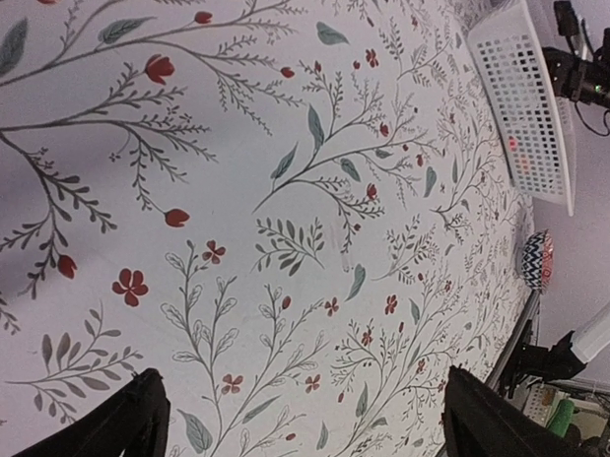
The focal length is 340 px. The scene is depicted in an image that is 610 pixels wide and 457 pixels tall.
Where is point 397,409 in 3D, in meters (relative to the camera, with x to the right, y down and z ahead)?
(0.088, 0.173, 0.281)

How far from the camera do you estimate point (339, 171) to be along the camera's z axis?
0.221 meters

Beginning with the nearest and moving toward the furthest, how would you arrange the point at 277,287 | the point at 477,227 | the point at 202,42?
1. the point at 202,42
2. the point at 277,287
3. the point at 477,227

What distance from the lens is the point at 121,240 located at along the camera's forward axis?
135 millimetres

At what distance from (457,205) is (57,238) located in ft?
1.159

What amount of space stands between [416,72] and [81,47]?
28.0 centimetres

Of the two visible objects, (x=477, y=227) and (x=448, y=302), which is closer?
(x=448, y=302)

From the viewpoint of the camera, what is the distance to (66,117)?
11.5 cm

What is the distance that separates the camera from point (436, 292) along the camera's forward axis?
1.026 feet

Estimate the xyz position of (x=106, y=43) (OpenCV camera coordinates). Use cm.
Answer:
(-9.4, -8.7, 12.3)

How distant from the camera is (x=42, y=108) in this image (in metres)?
0.108

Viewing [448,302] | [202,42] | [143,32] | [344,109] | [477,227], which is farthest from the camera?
[477,227]

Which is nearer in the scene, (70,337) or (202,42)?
(70,337)

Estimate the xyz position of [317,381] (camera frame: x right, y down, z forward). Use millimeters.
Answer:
(9, 105, 214)

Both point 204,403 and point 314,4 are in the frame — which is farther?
point 314,4

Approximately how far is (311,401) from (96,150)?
0.200 m

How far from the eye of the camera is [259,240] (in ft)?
0.600

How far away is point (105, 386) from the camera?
128mm

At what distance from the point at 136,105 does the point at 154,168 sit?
0.103 ft

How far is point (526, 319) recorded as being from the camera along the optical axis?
0.605 meters

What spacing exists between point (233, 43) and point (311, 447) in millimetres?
274

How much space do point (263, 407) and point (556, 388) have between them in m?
0.997

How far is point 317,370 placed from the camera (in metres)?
0.213
